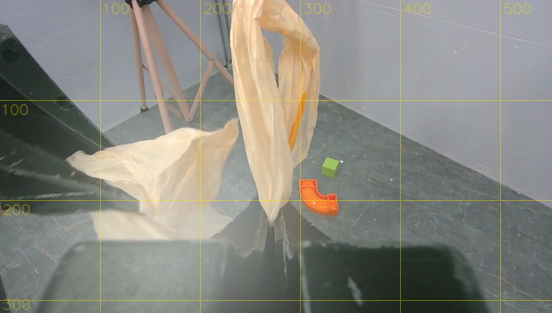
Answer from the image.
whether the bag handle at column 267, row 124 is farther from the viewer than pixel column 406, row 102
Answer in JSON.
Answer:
{"value": false}
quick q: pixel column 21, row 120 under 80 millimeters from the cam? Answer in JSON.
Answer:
{"value": false}
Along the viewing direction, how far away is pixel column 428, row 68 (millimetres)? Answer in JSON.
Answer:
{"value_mm": 492}
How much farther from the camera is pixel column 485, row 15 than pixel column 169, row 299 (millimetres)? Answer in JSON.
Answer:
{"value_mm": 368}
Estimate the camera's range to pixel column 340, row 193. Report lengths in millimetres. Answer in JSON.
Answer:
{"value_mm": 506}
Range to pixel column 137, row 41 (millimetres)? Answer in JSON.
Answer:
{"value_mm": 549}
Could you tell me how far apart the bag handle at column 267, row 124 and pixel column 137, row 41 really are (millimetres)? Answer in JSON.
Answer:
{"value_mm": 567}
